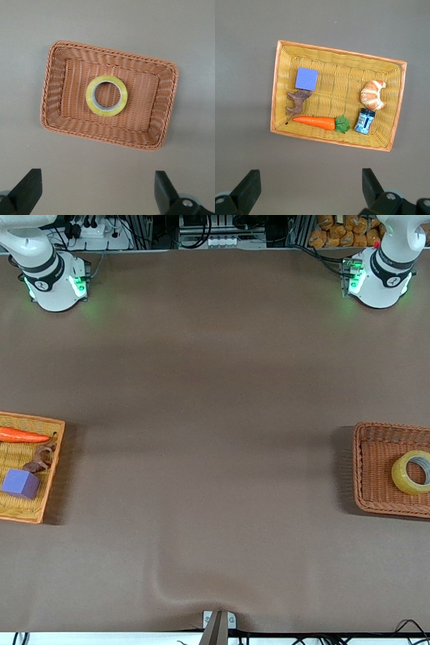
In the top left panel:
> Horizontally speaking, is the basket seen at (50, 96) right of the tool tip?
no
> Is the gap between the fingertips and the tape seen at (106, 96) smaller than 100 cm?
yes
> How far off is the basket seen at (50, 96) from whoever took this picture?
about 53.4 cm
